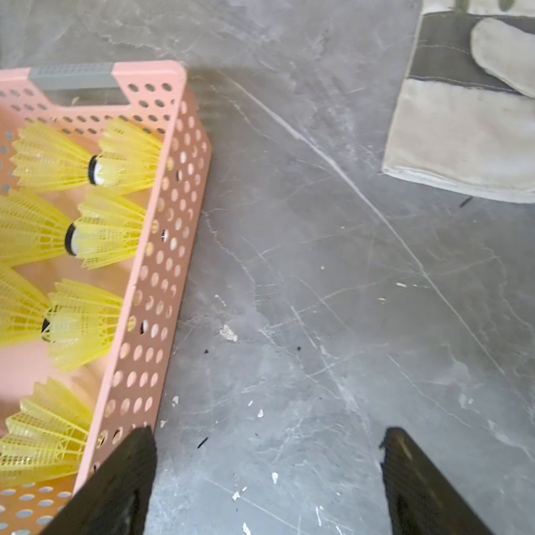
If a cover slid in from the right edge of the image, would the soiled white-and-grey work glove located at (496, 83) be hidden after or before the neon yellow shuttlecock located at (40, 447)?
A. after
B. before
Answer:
B
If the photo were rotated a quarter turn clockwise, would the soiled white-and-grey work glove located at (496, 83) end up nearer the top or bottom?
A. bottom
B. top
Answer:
A
